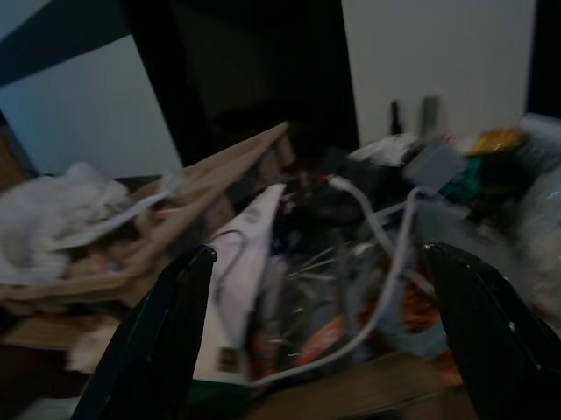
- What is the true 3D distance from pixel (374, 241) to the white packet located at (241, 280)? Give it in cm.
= 11.7
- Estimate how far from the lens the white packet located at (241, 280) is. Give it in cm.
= 30.8
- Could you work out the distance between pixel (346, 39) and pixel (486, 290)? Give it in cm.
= 87.8
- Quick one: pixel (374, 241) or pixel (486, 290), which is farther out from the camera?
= pixel (374, 241)
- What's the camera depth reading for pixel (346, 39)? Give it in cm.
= 84.3
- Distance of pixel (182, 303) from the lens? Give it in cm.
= 8.1
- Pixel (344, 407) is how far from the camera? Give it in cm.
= 19.2
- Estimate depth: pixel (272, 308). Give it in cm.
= 29.5
